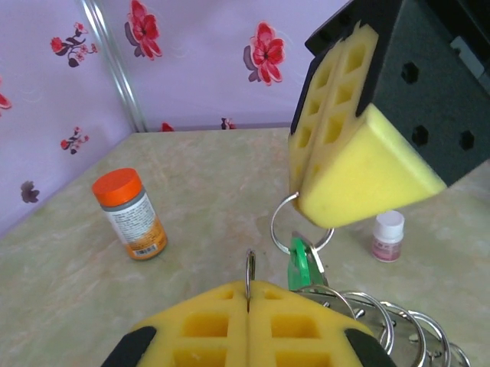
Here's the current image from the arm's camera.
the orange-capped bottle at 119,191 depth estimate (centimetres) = 32.3
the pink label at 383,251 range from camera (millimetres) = 305
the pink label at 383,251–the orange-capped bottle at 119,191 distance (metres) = 0.284
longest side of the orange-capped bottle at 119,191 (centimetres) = 11.4
